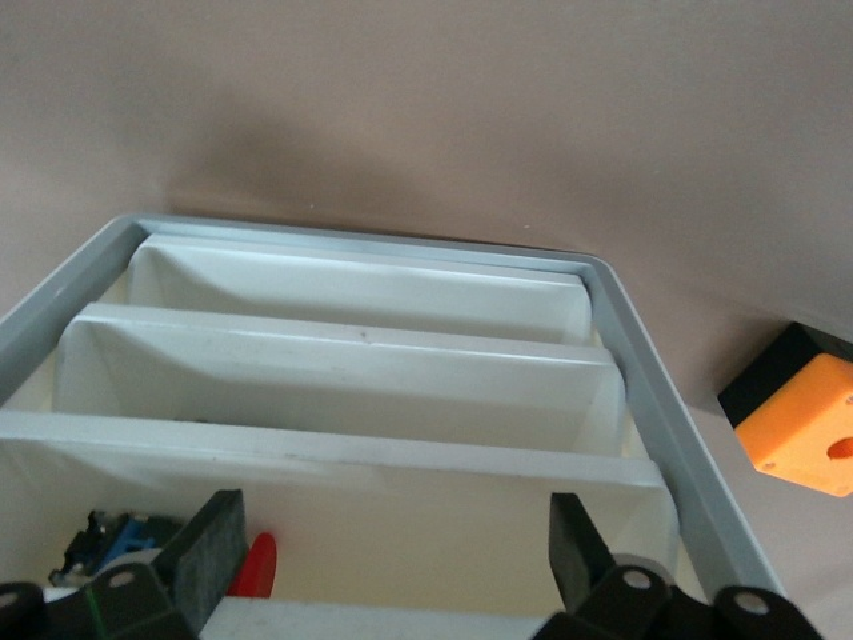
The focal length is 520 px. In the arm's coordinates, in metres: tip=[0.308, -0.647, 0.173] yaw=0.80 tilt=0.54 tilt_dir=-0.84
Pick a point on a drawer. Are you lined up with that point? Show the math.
Drawer: pixel (333, 451)
Spot straight below the gripper: (405, 442)
Offset right in the image ≈ -0.026 m
Offset up in the image ≈ 0.000 m
Image right, in the arm's axes = (cos(yaw), sin(yaw)) = (cos(0.80), sin(0.80)) = (0.697, 0.717)
Image up, in the arm's axes = (-sin(yaw), cos(yaw)) = (-0.717, 0.697)
Move = offset right × image right + offset up × image up = -0.026 × (0.697, 0.717) + 0.000 × (-0.717, 0.697) = (-0.018, -0.019) m
Target = tip + move = (0.308, -0.647) + (-0.018, -0.019) = (0.290, -0.666) m
Length of the move = √((-0.018)² + (-0.019)²) = 0.026 m
Lined up (within 0.02 m)? 0.026 ≥ 0.02, so no
